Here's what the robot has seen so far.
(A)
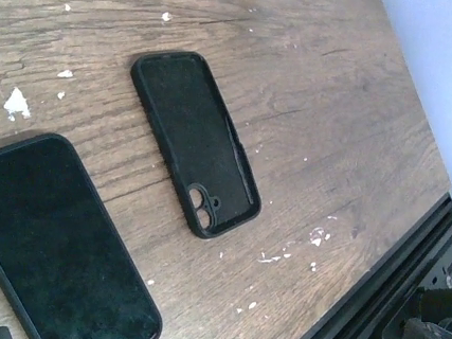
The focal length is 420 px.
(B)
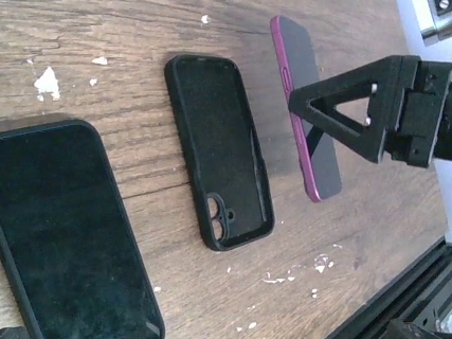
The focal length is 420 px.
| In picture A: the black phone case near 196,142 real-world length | 6.0 in |
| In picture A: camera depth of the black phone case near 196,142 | 13.3 in |
